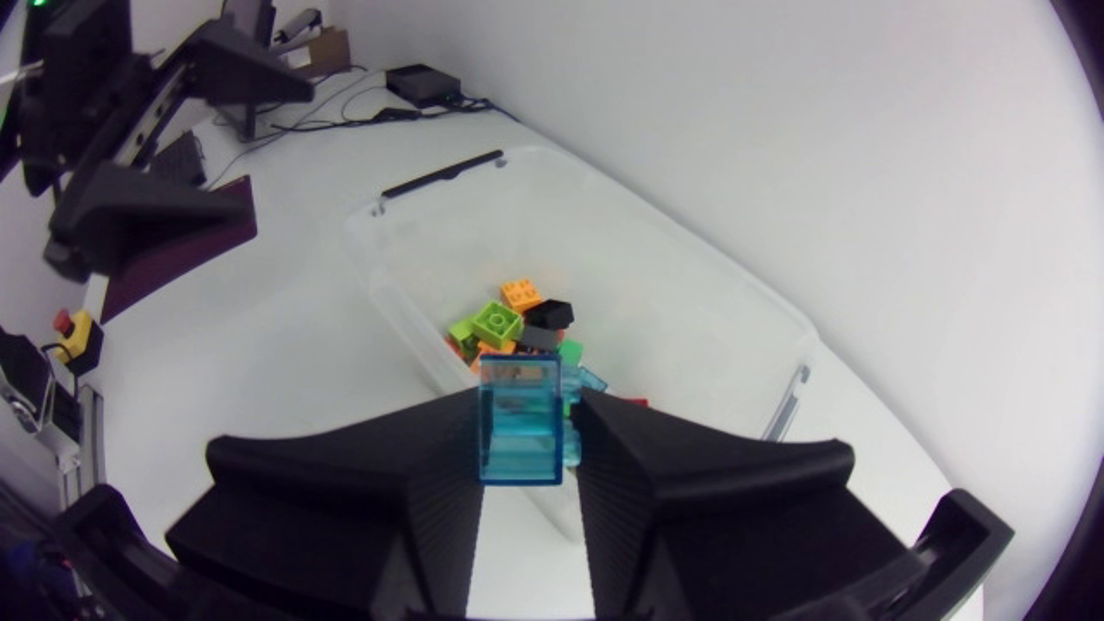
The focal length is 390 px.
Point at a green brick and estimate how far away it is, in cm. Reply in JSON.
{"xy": [495, 325], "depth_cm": 34.5}
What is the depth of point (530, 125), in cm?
78.5
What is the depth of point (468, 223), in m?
0.321
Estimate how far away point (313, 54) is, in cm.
153.7
